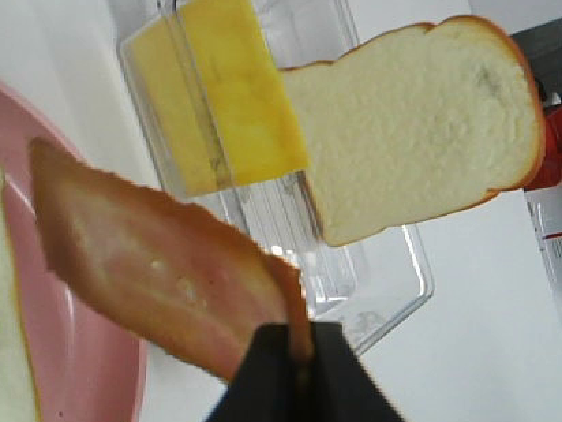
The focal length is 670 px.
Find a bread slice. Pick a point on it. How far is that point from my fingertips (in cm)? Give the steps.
Where the fingertips would meet: pixel (291, 371), depth ≈ 12.1 cm
Bread slice: pixel (423, 122), depth ≈ 35.7 cm
Forward = object depth - fingertip depth = 35.7 - 12.1 = 23.6 cm
Right of the fingertips ≈ 7.0 cm
Down from the fingertips ≈ -7.0 cm
Total distance = sqrt(forward^2 + right^2 + down^2) = sqrt(23.6^2 + 7.0^2 + (-7.0)^2) = 25.6 cm
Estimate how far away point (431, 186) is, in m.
0.361
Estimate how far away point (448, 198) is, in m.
0.359
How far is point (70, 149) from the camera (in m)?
0.253
